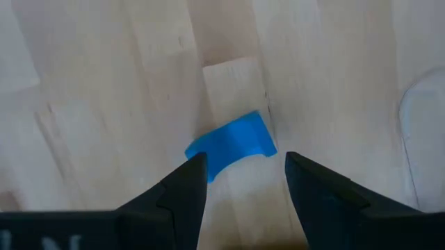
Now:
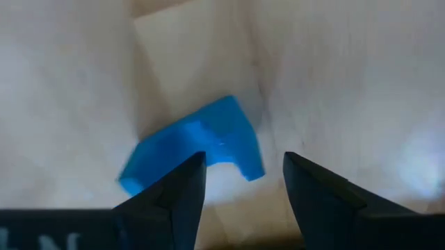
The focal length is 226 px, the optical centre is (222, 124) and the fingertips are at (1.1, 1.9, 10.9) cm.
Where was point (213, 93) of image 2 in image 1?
[245, 109]
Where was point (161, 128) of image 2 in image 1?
[209, 131]
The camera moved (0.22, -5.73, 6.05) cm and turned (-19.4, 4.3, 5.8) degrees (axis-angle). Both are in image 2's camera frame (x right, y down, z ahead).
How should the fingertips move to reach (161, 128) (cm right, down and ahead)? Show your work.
In image 1: (209, 131)
Lens distortion: small
Without the rotation = (209, 131) rotated by (19.4, -4.3, -5.8) degrees = (187, 54)
Parallax in y = 54 - 128 = -74 px
Pixels from centre = 54 - 124 = -70 px
Depth = (focal length * move down - pixels from centre * move ahead) / parallax = (226 * (-5.73) - (-70) * 6.05) / (-74) = (-1294.98 - (-423.5)) / (-74) = -871.48 / (-74) = 11.8 cm
Right of the camera = (x - centre x) * depth / focal length = (161 - 222) * 11.8 / 226 = -3.2 cm
Down from the camera = (y - centre y) * depth / focal length = (128 - 124) * 11.8 / 226 = 0.2 cm
Offset = (right, down, depth) - fingertips = (-3.2, 0.2, 11.8) - (1.1, 1.9, 10.9) = (-4.3, -1.7, 0.9) cm
Is that point where the fingertips would close? maybe
